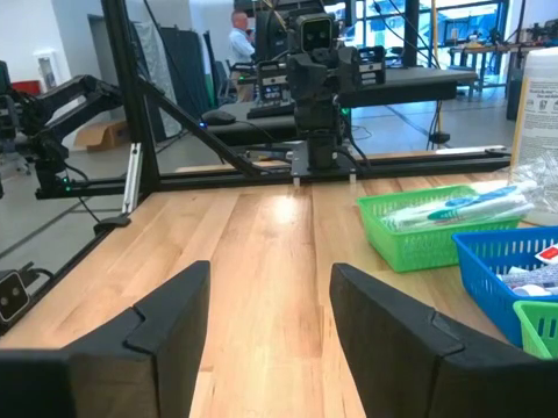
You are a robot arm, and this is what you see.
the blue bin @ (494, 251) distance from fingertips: 14.1 inches
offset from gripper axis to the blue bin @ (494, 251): 9.5 inches to the right; 4.4 inches down
